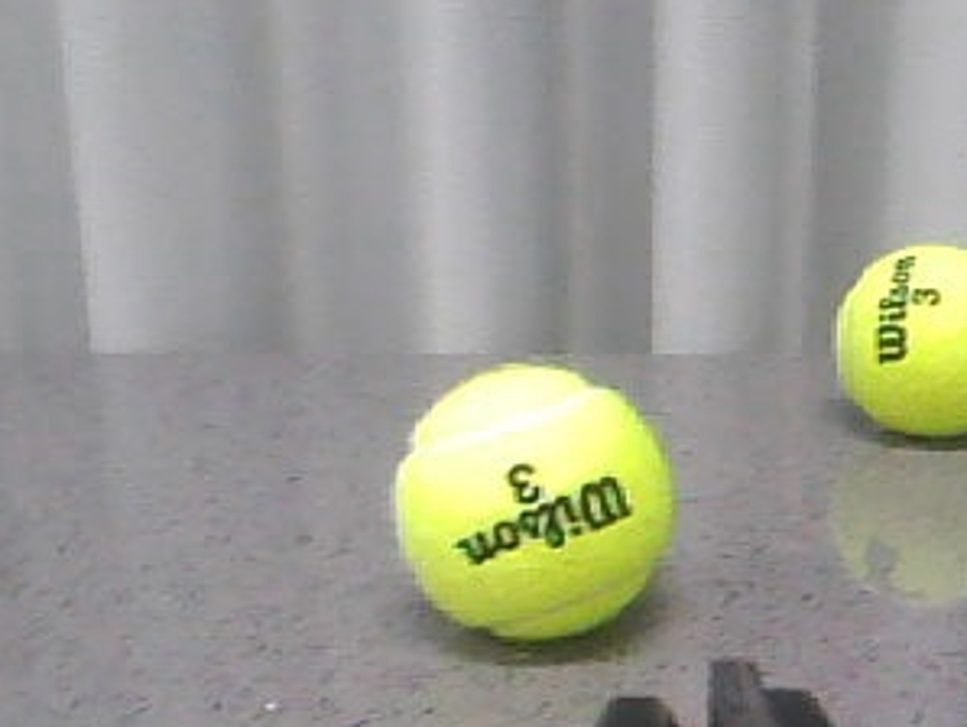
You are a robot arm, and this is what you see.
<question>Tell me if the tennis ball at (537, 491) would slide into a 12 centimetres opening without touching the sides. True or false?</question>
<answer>True.</answer>
